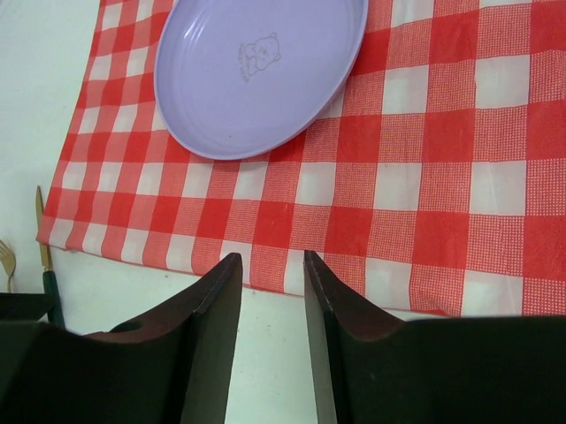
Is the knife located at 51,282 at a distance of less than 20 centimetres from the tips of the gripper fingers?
No
